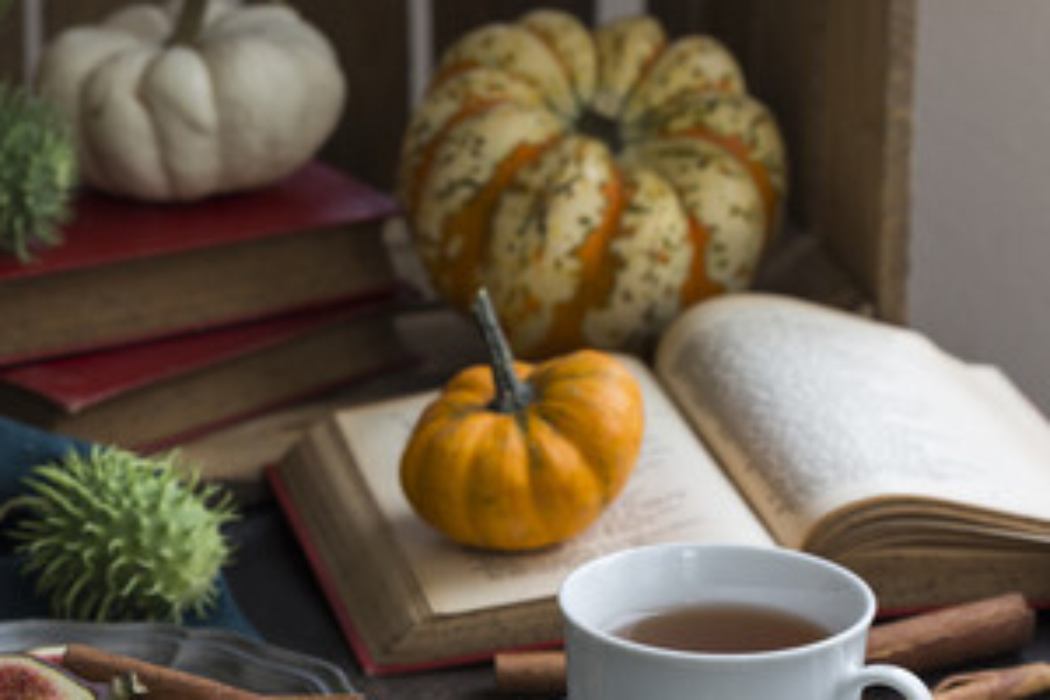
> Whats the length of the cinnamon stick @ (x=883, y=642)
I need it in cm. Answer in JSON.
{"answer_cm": 15.2}
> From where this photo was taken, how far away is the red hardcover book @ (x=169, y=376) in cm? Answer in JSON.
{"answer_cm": 118.3}
